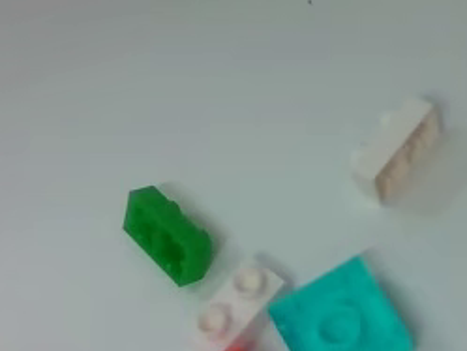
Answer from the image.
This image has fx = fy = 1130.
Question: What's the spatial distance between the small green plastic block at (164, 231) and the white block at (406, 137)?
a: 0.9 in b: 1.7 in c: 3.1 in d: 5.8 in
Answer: c

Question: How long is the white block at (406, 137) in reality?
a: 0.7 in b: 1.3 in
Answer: b

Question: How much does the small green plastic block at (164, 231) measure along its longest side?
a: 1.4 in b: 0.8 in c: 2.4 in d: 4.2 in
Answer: a

